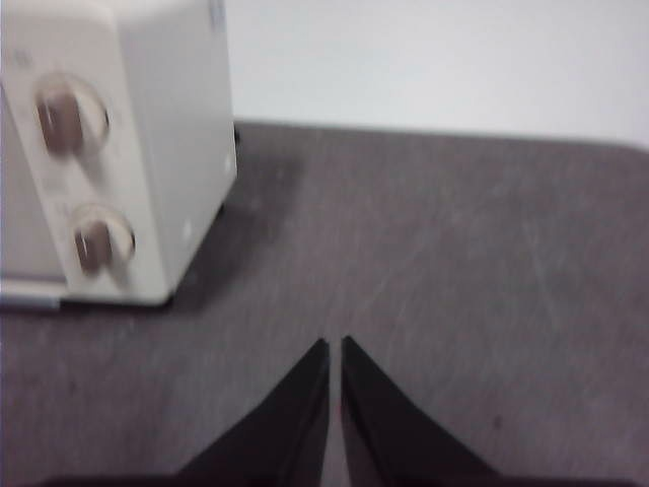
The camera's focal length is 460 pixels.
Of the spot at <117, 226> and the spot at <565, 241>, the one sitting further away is the spot at <565, 241>.
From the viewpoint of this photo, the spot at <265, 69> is 65.2 centimetres away.
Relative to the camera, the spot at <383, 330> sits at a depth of 32.5 centimetres.
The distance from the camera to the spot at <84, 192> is 25.2 centimetres.
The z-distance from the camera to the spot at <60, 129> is 21.5 centimetres.
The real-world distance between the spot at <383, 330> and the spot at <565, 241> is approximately 22.7 centimetres.
